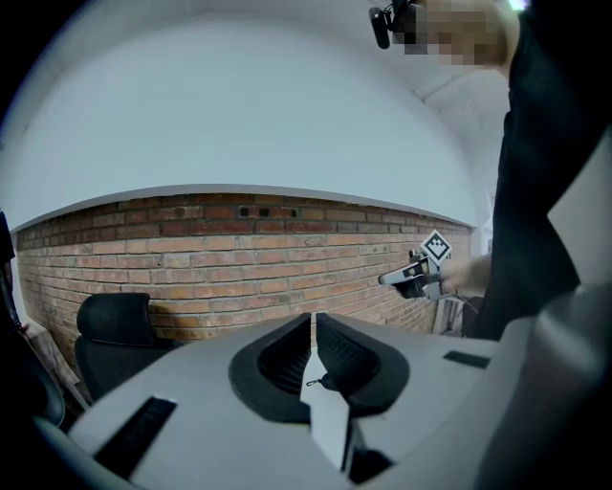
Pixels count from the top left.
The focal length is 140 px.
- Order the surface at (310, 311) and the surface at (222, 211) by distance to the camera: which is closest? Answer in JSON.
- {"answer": "surface at (222, 211)"}
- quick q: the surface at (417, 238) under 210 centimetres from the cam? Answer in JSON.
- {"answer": true}
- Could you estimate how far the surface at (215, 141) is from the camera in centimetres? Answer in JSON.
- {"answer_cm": 34}
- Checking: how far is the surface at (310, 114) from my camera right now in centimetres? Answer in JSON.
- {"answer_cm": 45}
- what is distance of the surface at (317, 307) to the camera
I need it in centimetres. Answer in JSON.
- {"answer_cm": 63}
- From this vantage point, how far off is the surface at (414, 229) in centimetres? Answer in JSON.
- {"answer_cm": 90}
